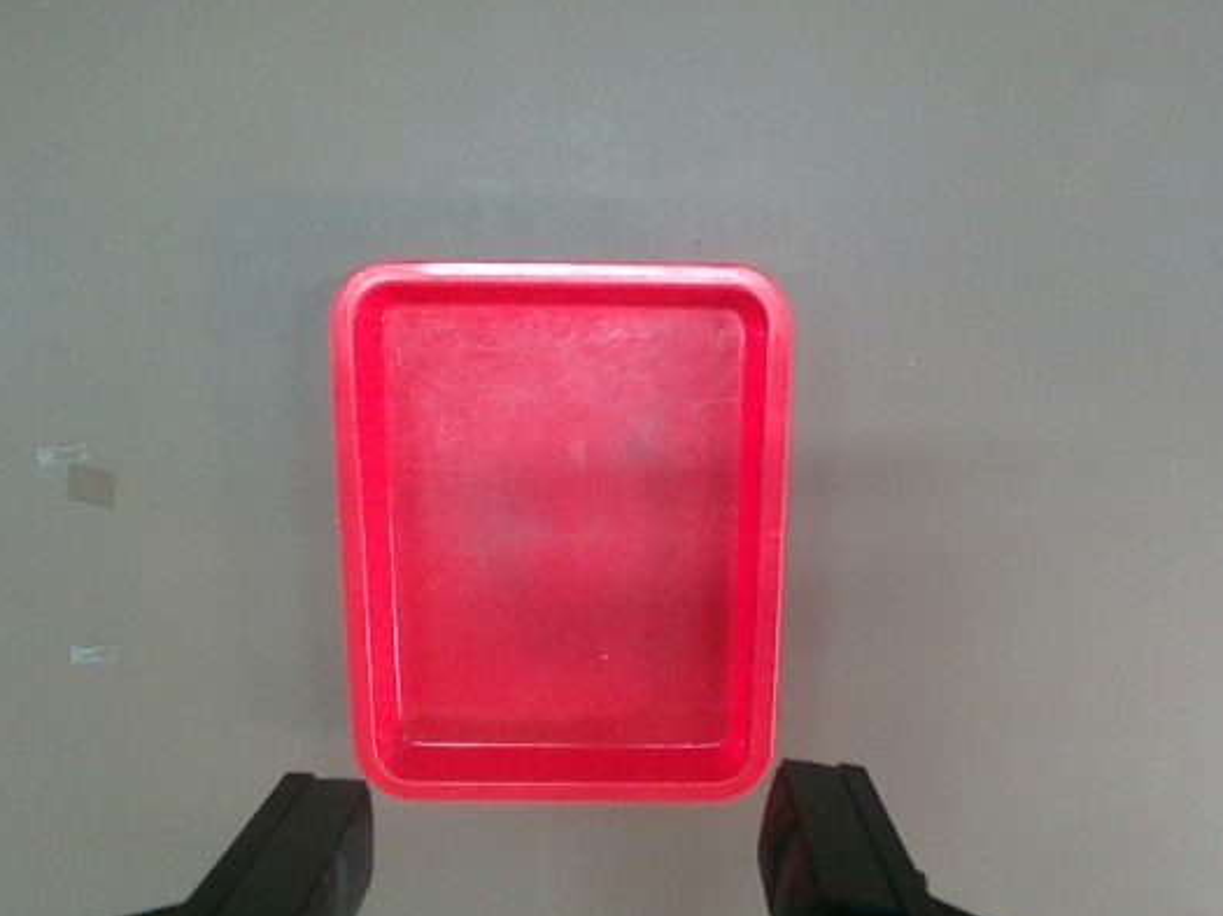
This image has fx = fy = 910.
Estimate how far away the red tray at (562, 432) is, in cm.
55.9
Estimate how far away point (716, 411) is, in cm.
55.2
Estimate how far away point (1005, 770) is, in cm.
60.4
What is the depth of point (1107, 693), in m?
0.59
